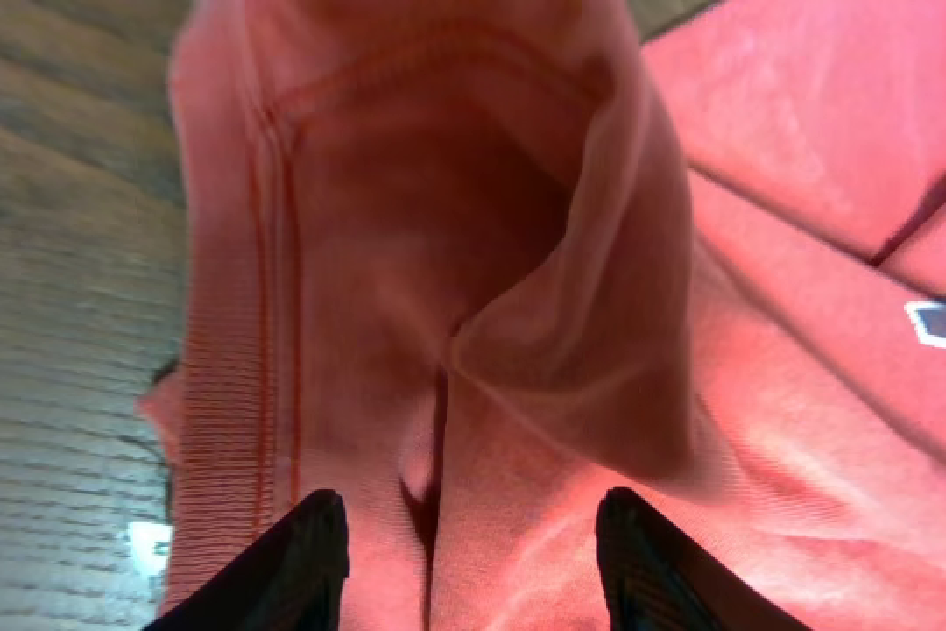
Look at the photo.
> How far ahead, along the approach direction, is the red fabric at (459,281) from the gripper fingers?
56 millimetres
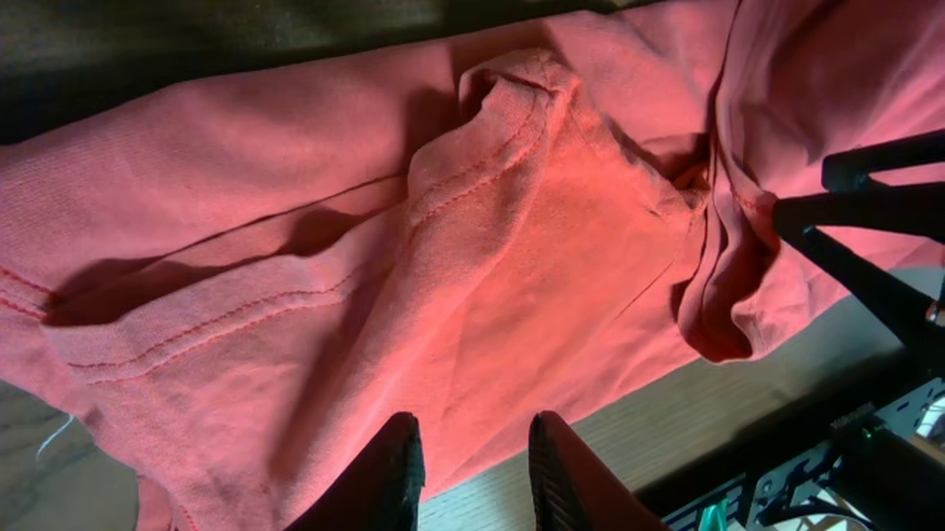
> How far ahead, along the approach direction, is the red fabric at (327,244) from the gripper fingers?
72 millimetres
